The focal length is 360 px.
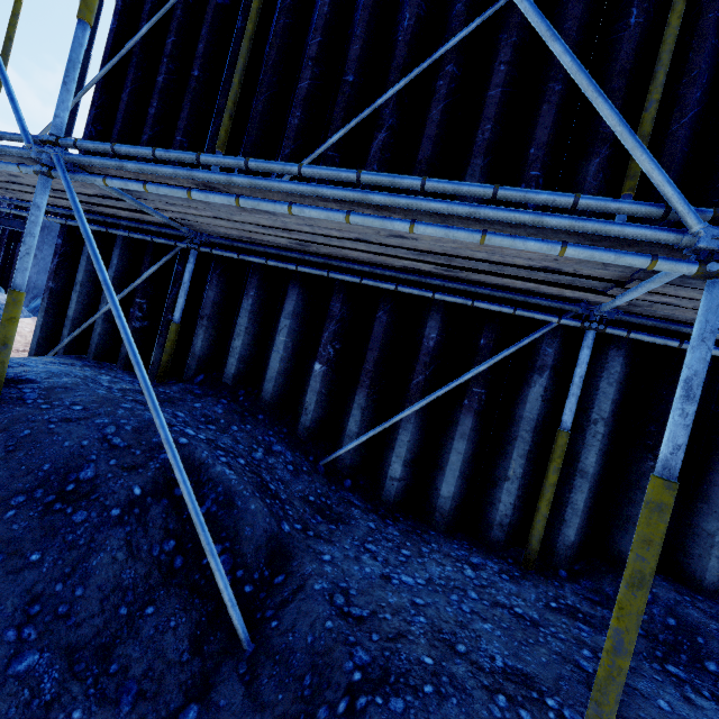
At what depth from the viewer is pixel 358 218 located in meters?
1.89

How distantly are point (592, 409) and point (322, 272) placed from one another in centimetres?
268

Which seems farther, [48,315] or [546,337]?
[48,315]

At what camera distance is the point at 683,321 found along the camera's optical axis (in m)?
2.87

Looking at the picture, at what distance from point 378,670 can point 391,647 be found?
14 cm

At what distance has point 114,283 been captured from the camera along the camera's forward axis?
176 inches

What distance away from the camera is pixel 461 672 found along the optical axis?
1739mm

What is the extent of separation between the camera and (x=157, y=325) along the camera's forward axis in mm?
4406

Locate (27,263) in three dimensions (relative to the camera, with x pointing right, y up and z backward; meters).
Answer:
(-2.37, 0.69, -2.57)

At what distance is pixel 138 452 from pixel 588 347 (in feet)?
11.4

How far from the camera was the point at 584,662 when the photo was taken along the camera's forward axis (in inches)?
79.9

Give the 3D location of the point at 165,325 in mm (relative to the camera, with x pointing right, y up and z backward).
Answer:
(-2262, 400, -4195)

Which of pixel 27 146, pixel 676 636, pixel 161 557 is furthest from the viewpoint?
pixel 27 146

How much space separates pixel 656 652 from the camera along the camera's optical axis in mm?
2268

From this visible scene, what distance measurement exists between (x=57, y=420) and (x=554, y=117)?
470cm

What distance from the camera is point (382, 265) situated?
3623mm

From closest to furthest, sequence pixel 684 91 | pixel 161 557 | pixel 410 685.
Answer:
pixel 410 685 < pixel 161 557 < pixel 684 91

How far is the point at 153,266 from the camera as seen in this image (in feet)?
13.8

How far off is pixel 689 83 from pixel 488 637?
4377 millimetres

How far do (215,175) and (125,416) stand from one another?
6.26 feet

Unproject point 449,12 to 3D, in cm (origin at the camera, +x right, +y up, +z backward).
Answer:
(90, 344, -357)

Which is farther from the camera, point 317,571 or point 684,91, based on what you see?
point 684,91

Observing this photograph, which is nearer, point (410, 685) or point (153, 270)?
point (410, 685)
